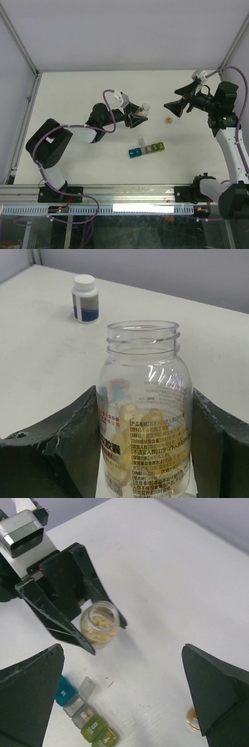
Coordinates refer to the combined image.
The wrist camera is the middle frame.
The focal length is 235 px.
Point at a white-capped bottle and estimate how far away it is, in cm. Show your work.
Pixel: (86, 298)
Edge pixels: (82, 274), (88, 322)
Span in pixels = sqrt((88 - 82)**2 + (322 - 274)**2) = 48 px
Real span ~ 9.2 cm
Distance from the camera = focal length * real span / span in pixels = 235 * 9.2 / 48 = 45.0 cm
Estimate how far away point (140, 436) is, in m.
0.102
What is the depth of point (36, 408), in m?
0.328
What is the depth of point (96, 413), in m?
0.119
